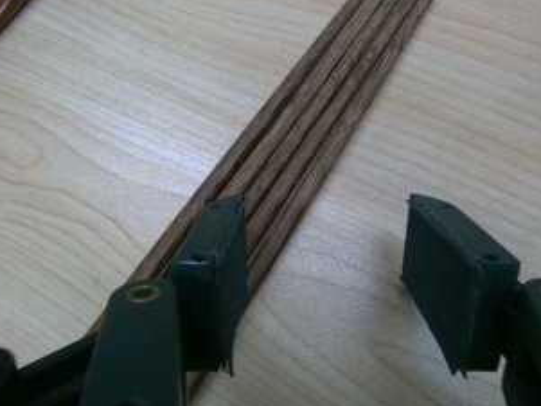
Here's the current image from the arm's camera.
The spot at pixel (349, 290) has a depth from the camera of 11 cm.
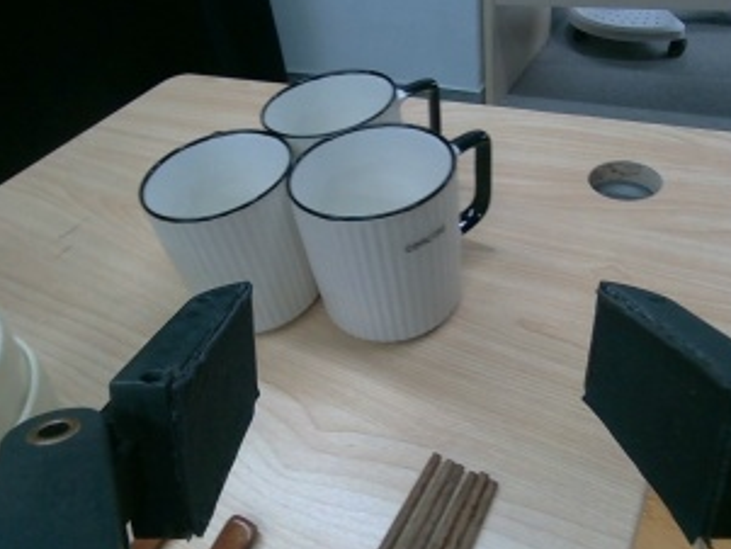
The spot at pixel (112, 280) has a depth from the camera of 39 cm.
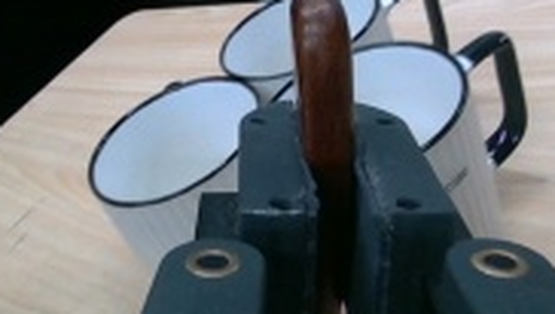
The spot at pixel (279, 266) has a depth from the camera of 8 cm.
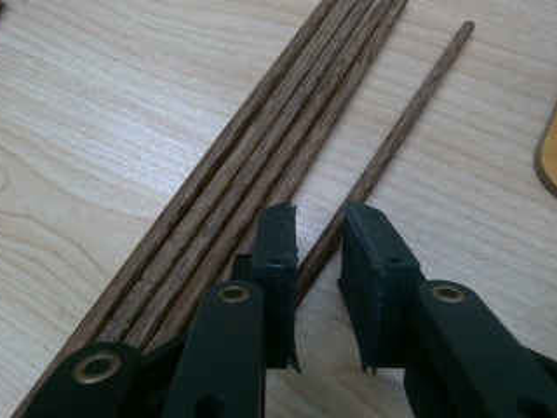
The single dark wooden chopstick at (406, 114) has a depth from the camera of 13 cm.
